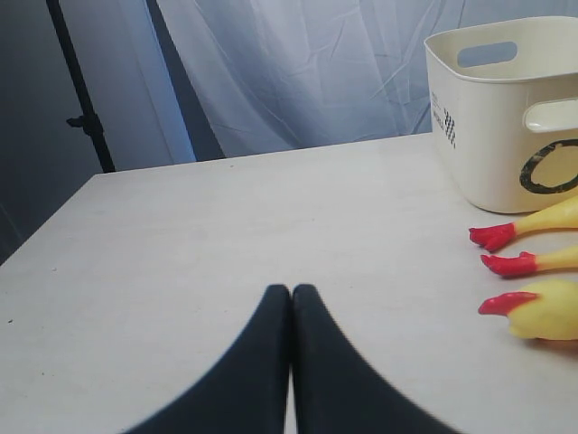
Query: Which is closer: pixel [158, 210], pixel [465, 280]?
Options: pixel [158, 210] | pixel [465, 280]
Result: pixel [465, 280]
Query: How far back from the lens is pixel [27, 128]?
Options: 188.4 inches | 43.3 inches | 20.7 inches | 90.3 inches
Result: 43.3 inches
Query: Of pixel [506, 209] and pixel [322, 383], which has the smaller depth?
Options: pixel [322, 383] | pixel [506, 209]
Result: pixel [322, 383]
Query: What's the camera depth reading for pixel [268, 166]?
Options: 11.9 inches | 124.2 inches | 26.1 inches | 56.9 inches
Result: 26.1 inches
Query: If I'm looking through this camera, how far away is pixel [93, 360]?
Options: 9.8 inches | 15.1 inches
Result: 15.1 inches
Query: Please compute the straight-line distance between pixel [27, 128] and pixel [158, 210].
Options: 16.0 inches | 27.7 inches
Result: 27.7 inches
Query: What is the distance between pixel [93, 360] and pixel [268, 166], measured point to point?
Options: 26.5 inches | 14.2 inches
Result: 14.2 inches
